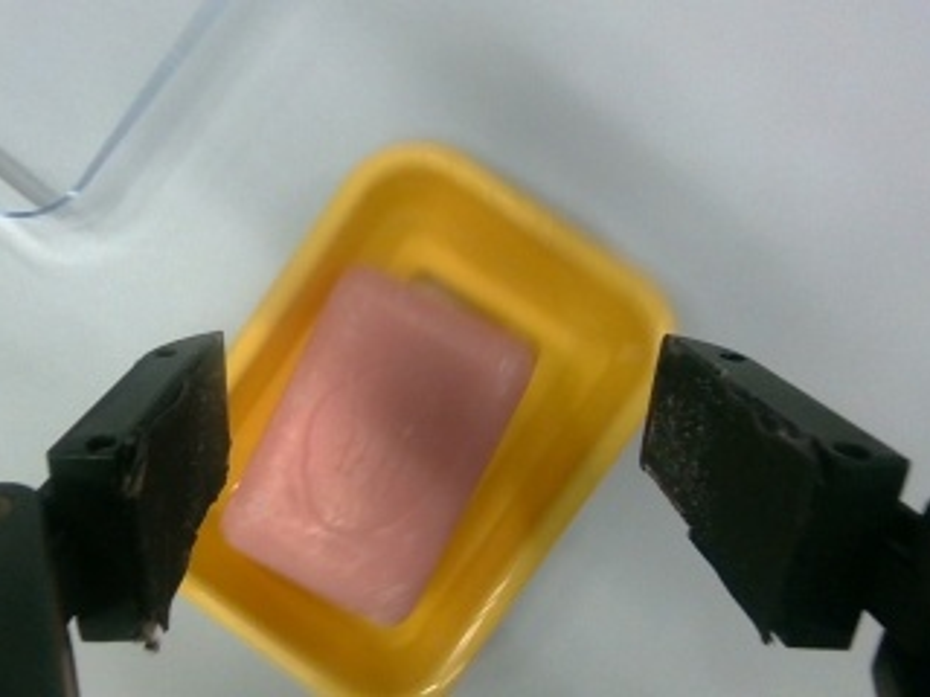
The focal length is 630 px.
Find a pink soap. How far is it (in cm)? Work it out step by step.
Location: (411, 373)
Opposite edges: (306, 584), (447, 301)
Apparent size = √((447 - 306)² + (584 - 301)²) = 316 px
True size ≈ 7.6 cm
Distance = focal length × true size / apparent size = 630 × 7.6 / 316 = 15.2 cm
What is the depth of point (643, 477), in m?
0.186
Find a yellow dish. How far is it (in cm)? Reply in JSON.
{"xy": [422, 219], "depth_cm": 17.3}
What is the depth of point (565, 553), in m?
0.186
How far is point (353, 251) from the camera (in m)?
0.168
